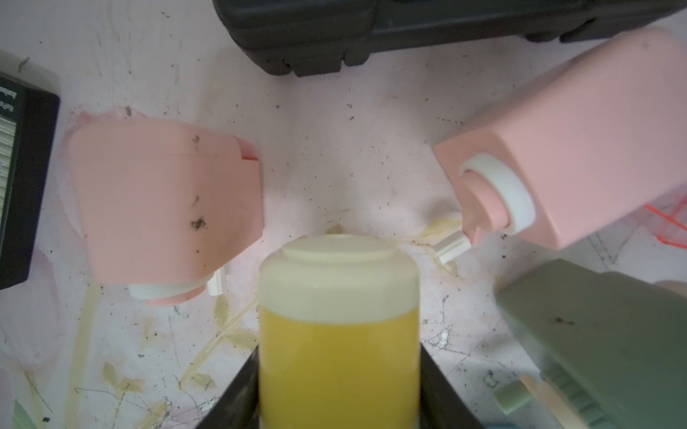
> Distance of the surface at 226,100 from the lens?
16.5 centimeters
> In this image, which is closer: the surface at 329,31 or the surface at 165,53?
The surface at 329,31
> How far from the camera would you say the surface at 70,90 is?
17.2 centimeters
